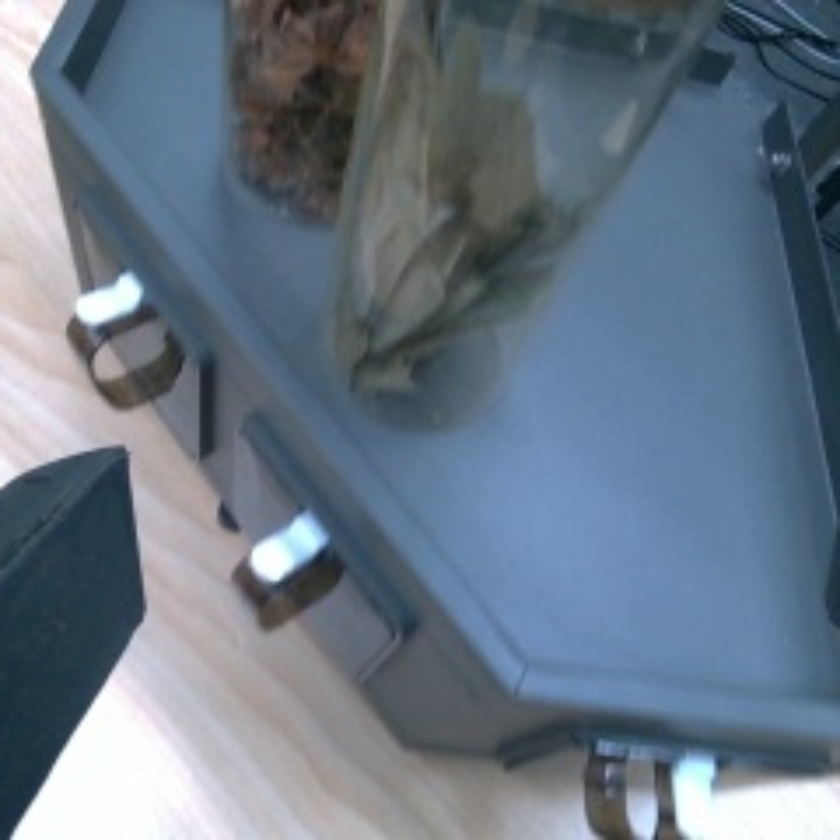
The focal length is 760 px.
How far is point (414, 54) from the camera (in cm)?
15.5
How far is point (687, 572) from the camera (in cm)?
24.0
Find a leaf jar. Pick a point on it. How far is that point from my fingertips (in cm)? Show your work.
Where the fingertips would meet: at (472, 464), depth ≈ 11.2 cm
Leaf jar: at (519, 89), depth ≈ 14.7 cm
Ahead = object depth - fingertip depth = 14.7 - 11.2 = 3.5 cm
Right of the fingertips ≈ 1.2 cm
Down from the fingertips ≈ -7.0 cm
Total distance = √(ahead² + right² + down²) = √(3.5² + 1.2² + (-7.0)²) = 7.9 cm
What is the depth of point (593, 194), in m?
0.170
